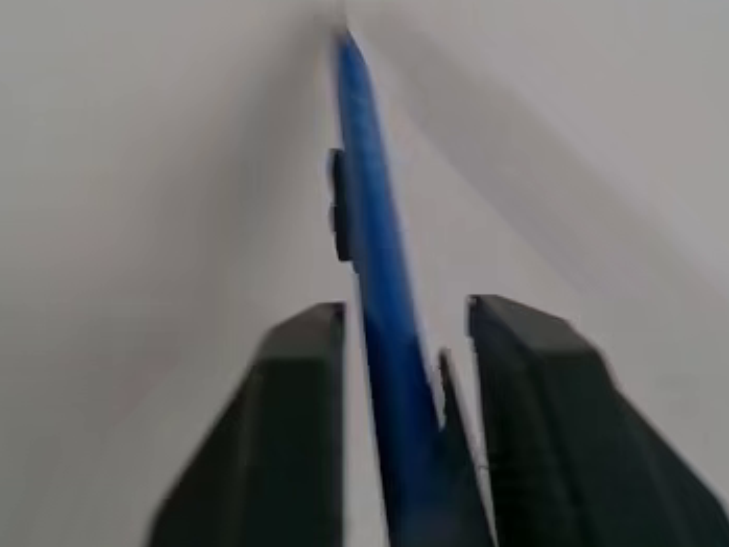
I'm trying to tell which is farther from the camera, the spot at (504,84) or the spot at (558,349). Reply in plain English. The spot at (504,84), it's more distant.
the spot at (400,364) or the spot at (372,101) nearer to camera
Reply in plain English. The spot at (400,364) is in front.
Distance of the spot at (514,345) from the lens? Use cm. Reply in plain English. 8.0 centimetres.
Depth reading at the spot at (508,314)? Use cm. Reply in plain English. I'd estimate 8.7 centimetres.
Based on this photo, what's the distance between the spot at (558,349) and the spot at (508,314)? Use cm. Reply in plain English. They're about 1.0 centimetres apart.
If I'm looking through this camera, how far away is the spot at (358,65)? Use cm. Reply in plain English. 14.9 centimetres.
